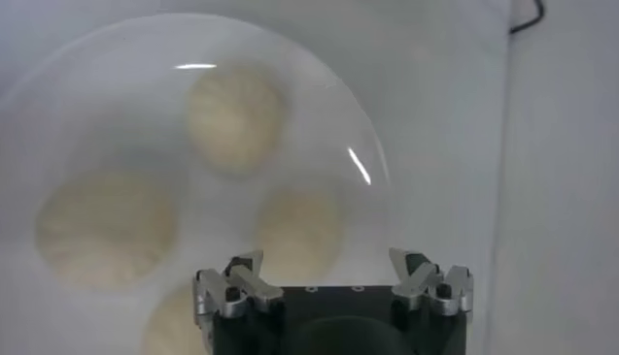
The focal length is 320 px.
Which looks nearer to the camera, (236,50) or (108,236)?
(108,236)

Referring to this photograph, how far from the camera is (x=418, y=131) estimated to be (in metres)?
0.352

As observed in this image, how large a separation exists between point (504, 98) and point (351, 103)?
248 mm

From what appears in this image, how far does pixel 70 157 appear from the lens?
0.720 ft

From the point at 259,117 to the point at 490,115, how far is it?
29.7 centimetres

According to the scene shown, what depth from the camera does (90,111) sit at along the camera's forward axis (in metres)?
0.223

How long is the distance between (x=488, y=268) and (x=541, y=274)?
5.7 centimetres

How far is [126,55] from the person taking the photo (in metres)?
0.226

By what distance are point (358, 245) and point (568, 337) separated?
0.236 m

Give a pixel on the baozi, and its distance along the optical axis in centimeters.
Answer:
[298, 230], 28.7 centimeters

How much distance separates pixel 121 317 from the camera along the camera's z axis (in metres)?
0.232

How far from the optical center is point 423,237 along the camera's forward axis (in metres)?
0.350

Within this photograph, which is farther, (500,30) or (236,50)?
(500,30)

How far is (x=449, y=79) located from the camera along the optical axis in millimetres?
373

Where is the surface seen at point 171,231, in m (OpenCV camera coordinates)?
(-0.106, 0.042, 0.246)

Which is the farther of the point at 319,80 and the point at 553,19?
the point at 553,19

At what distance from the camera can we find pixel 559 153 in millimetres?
351

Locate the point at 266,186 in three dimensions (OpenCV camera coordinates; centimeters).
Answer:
(-3.7, 0.8, 27.8)
